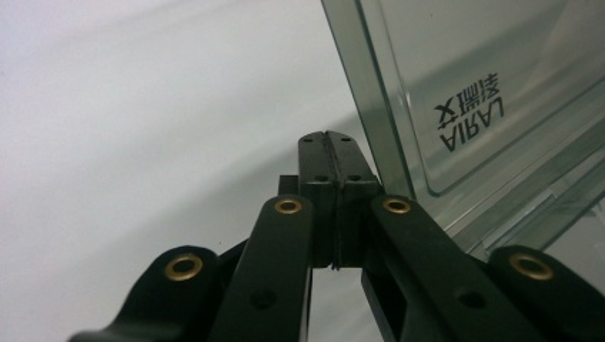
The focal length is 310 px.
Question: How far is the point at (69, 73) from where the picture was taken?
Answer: around 0.147 metres

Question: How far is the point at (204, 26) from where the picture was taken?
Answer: around 0.167 metres

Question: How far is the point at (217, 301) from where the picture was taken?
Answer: around 0.061 metres

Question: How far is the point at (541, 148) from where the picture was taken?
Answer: around 0.170 metres

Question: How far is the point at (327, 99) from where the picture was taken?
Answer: around 0.163 metres

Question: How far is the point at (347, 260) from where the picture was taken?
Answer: around 0.086 metres

